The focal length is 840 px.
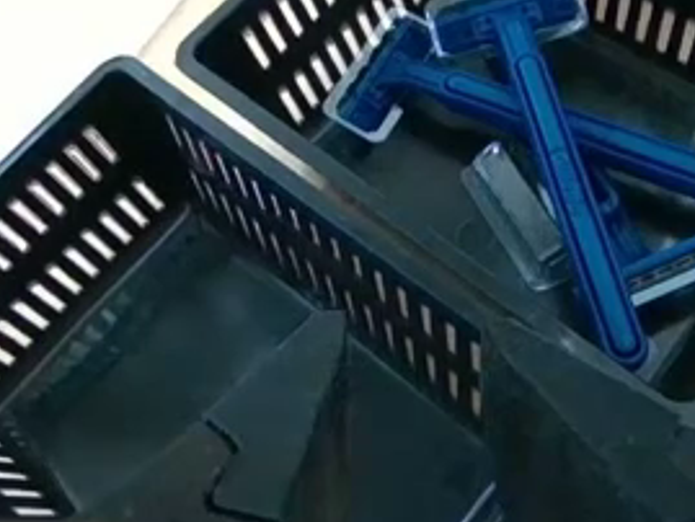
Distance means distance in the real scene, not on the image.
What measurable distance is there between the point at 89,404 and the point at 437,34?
144 mm

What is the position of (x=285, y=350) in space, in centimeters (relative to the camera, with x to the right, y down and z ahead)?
(-0.7, 1.0, 9.6)

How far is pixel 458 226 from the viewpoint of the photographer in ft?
0.760

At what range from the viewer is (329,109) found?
24.6 cm

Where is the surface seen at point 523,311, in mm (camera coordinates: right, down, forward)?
(34, 10, 166)

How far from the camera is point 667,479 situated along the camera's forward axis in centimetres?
6.6

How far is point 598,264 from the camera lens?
0.625 feet

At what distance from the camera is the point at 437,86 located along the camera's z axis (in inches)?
9.12

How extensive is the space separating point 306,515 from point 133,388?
17.3 cm

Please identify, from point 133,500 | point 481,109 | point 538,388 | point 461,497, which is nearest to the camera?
point 133,500

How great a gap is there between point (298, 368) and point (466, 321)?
8.6 cm

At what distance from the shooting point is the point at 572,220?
0.196m

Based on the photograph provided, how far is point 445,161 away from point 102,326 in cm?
11.0

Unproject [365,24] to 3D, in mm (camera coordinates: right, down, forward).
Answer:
(5, -72, 251)

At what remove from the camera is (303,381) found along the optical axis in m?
0.086

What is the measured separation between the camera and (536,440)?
85mm

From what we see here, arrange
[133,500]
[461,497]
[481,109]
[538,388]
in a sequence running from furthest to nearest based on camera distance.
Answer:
[481,109], [461,497], [538,388], [133,500]

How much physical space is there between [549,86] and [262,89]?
79 millimetres

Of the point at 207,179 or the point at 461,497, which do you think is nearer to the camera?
the point at 461,497

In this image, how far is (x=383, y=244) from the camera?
180 mm

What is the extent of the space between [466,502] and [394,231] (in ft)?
0.222

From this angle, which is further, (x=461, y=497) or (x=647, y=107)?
(x=647, y=107)

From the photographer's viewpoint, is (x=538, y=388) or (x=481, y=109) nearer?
(x=538, y=388)
